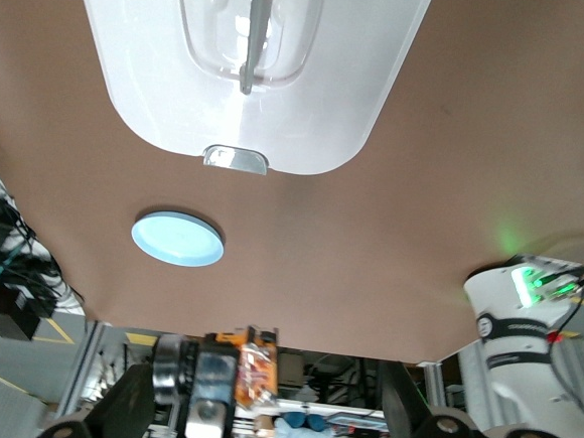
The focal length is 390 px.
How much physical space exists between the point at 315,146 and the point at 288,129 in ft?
0.10

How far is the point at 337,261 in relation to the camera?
84.5cm

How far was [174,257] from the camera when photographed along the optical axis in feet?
2.81

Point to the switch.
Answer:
(255, 373)

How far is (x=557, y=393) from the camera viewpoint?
2.069 ft

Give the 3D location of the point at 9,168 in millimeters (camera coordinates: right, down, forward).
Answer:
(-490, -87, 673)

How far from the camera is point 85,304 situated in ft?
3.78

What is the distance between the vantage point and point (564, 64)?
1.478 feet

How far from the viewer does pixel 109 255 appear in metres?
0.90

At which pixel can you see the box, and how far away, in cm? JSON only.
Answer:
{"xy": [300, 117], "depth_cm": 34.6}

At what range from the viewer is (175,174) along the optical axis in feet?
2.15

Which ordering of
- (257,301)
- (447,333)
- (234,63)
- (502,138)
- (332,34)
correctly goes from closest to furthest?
1. (332,34)
2. (234,63)
3. (502,138)
4. (257,301)
5. (447,333)

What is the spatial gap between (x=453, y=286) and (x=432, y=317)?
184 mm

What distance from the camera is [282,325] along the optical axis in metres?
1.17

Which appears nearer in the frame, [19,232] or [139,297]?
[19,232]

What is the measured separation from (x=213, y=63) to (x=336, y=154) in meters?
0.14

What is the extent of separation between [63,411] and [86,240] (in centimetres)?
72.0

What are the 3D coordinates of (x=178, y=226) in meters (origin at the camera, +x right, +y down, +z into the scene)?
(-0.223, 0.014, 0.767)

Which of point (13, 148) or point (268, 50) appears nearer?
point (268, 50)
